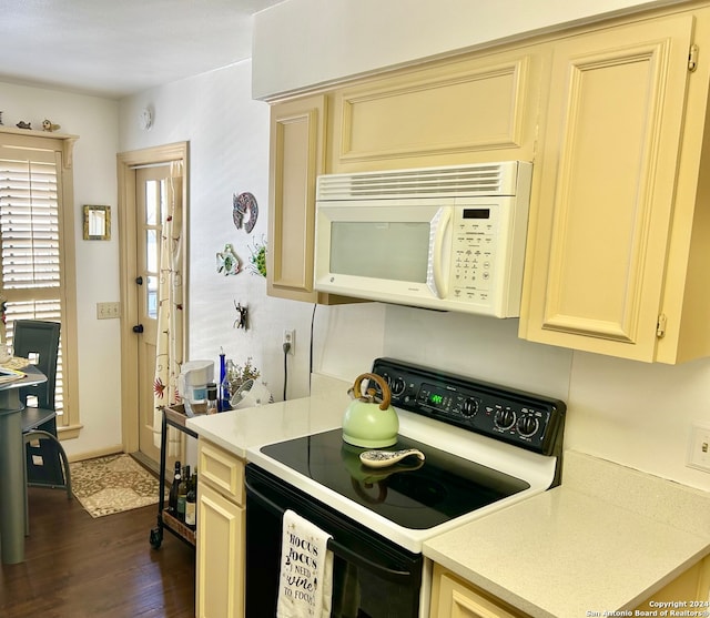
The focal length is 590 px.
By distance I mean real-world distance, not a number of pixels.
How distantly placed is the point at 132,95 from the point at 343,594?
3.39 m

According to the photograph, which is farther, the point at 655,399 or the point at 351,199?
the point at 351,199

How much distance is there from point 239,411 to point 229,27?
1.53 meters

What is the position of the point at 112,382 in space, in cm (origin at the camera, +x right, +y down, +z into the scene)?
(-168, 51, 410)

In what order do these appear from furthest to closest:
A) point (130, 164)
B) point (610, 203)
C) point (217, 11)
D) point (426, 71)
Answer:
point (130, 164)
point (217, 11)
point (426, 71)
point (610, 203)

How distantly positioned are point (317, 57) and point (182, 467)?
2.36 meters

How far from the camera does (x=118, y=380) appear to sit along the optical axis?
13.5 feet

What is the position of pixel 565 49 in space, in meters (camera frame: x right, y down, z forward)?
(0.48, -0.59, 1.34)

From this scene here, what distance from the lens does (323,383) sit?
2475mm

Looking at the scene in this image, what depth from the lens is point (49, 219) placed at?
3.74 m

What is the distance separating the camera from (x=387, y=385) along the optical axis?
6.29 feet

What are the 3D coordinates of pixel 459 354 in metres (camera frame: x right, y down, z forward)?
(0.35, 0.15, 1.95)

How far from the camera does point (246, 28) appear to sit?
2.39m

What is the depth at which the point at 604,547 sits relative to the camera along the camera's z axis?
1348mm

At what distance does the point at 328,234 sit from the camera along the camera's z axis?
1863mm

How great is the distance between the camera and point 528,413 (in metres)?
1.68

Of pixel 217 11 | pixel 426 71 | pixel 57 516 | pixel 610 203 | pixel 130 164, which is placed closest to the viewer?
pixel 610 203

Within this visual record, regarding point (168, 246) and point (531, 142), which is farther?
point (168, 246)

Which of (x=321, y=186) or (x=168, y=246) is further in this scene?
(x=168, y=246)

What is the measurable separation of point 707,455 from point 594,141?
2.57 ft

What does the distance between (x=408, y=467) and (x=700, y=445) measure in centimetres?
77

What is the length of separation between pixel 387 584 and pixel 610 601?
50 centimetres

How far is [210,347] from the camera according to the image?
3.22 meters
